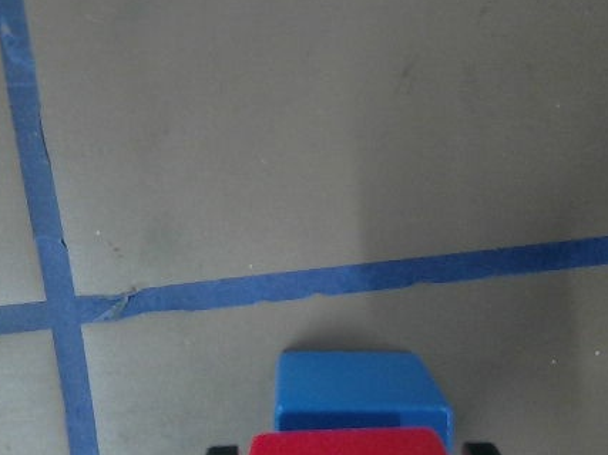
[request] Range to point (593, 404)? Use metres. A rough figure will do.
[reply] about 0.23 metres
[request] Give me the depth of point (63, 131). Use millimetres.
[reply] about 216 millimetres
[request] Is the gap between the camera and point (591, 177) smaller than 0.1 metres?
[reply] no
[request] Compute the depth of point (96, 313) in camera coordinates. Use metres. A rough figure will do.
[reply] about 0.22 metres
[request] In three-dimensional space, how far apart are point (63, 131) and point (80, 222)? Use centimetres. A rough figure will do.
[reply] about 3 centimetres
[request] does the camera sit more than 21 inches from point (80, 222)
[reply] no
